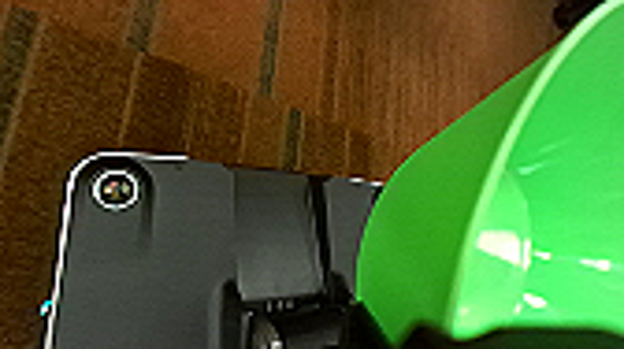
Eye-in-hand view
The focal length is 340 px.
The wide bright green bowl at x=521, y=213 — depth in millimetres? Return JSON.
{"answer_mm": 167}
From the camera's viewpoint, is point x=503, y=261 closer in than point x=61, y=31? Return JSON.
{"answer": true}
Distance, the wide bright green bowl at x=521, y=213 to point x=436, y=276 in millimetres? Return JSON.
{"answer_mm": 98}
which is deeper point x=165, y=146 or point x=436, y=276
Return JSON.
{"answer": "point x=165, y=146"}
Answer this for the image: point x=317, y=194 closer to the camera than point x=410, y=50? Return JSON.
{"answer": true}
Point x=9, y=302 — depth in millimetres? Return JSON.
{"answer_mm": 579}
